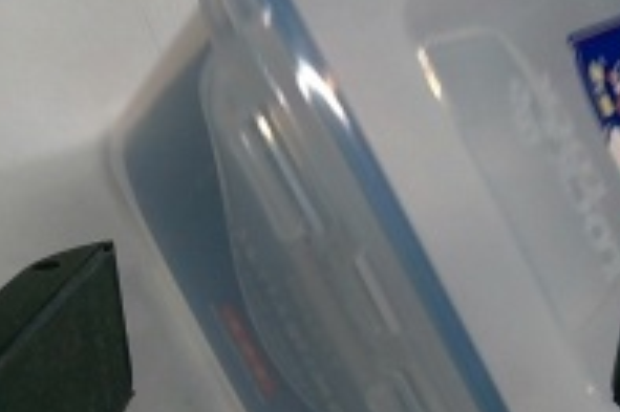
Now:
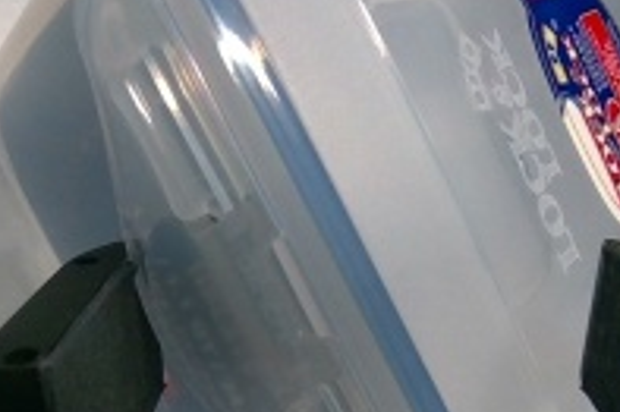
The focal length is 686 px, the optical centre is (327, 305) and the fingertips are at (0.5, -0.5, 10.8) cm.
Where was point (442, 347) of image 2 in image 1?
[497, 344]
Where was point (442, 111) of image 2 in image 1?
[494, 144]
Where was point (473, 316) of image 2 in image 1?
[524, 318]
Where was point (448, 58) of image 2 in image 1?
[500, 98]
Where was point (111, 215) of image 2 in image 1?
[223, 238]
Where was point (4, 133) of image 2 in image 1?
[131, 173]
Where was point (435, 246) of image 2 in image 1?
[490, 259]
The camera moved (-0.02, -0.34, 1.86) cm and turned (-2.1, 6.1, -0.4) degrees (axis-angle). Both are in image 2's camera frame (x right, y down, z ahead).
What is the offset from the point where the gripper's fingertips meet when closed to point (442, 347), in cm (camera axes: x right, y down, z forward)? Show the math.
Match in image 1: (497, 344)
Lens distortion: small
Without the rotation = (497, 344) rotated by (2.1, -6.1, 0.4) degrees = (421, 319)
Disparity in y = 319 − 347 = -28 px
Pixels from centre = 319 − 305 = 14 px
Depth = (focal length × move down − pixels from centre × move ahead) / disparity = (686 × (-0.34) − 14 × 1.86) / (-28) = (-233.24 − 26.04) / (-28) = -259.28 / (-28) = 9.3 cm
Right of the camera = (x − centre x) × depth / focal length = (442 − 327) × 9.3 / 686 = 1.6 cm
Down from the camera = (y − centre y) × depth / focal length = (347 − 305) × 9.3 / 686 = 0.6 cm
From the fingertips = (right, down, depth) − fingertips = (1.6, 0.6, 9.3) − (0.5, -0.5, 10.8) = (1.1, 1.1, -1.5) cm
Between the fingers? yes
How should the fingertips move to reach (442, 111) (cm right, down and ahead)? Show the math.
Match in image 1: (494, 144)
Lens distortion: small
Without the rotation = (494, 144) rotated by (2.1, -6.1, 0.4) degrees = (421, 122)
Disparity in x = 421 − 442 = -21 px
Pixels from centre = 421 − 327 = 94 px
Depth = (focal length × move right − pixels from centre × move ahead) / disparity = (686 × (-0.02) − 94 × 1.86) / (-21) = (-13.72 − 174.84) / (-21) = -188.56 / (-21) = 9.0 cm
Right of the camera = (x − centre x) × depth / focal length = (442 − 327) × 9.0 / 686 = 1.5 cm
Down from the camera = (y − centre y) × depth / focal length = (111 − 305) × 9.0 / 686 = -2.5 cm
From the fingertips = (right, down, depth) − fingertips = (1.5, -2.5, 9.0) − (0.5, -0.5, 10.8) = (1.0, -2.0, -1.8) cm
Between the fingers? no
